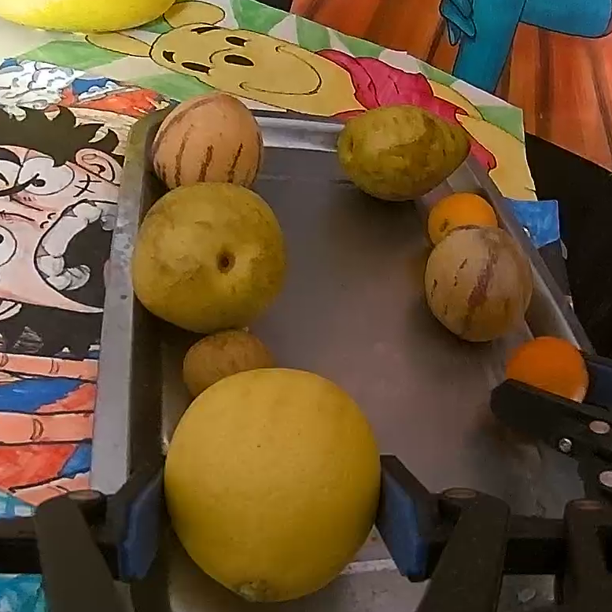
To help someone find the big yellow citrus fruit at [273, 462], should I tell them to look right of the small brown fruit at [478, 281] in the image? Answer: No
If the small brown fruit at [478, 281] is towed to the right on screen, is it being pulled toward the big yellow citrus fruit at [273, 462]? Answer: No
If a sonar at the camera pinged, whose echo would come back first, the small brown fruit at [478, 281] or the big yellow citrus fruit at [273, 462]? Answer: The big yellow citrus fruit
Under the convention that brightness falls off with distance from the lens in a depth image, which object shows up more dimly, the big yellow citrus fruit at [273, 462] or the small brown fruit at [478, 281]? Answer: The small brown fruit
